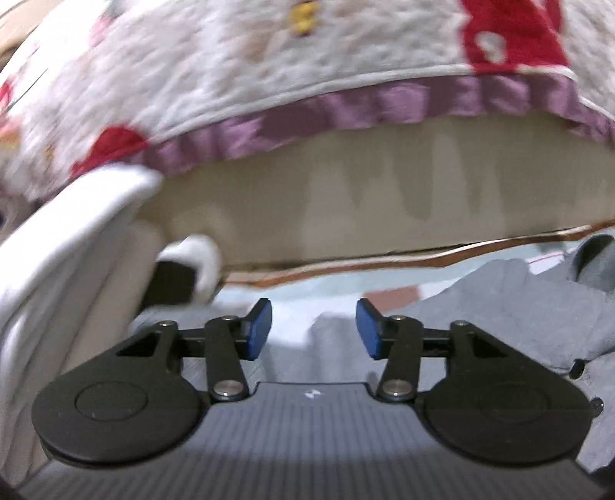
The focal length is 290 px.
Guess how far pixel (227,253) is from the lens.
It's 40.8 centimeters away.

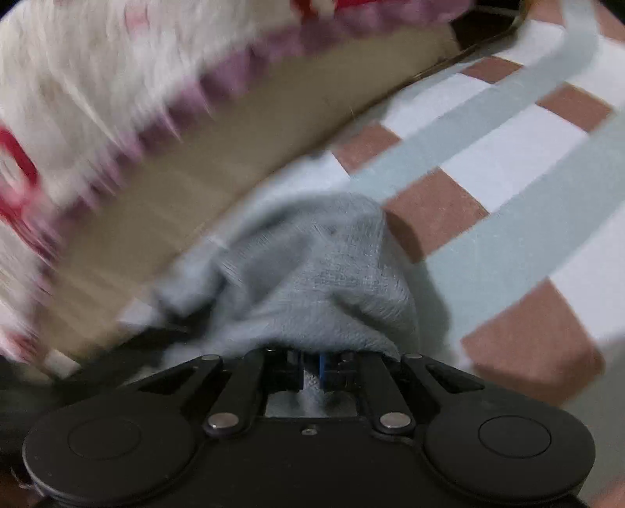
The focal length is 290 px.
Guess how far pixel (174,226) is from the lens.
It's 40.9 centimeters away.

